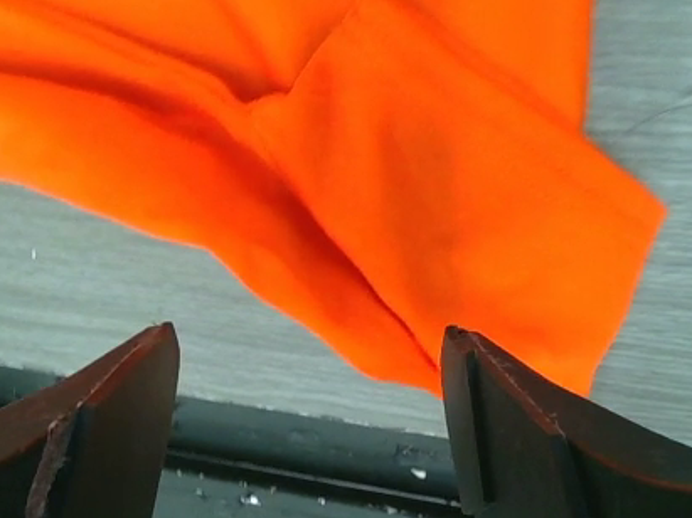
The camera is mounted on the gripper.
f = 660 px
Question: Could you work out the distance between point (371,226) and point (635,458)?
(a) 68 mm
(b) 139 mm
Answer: b

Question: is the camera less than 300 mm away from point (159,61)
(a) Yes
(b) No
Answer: a

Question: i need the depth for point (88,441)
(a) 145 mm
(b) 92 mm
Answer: b

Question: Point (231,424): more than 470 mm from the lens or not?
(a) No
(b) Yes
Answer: a

